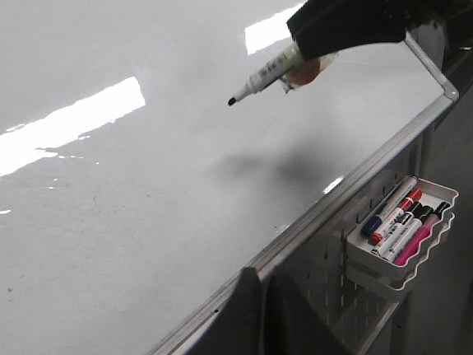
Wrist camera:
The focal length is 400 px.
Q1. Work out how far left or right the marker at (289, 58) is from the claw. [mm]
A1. 22 to the right

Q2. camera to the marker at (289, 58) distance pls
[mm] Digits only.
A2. 295

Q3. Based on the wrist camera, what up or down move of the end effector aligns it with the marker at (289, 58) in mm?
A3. 52 up

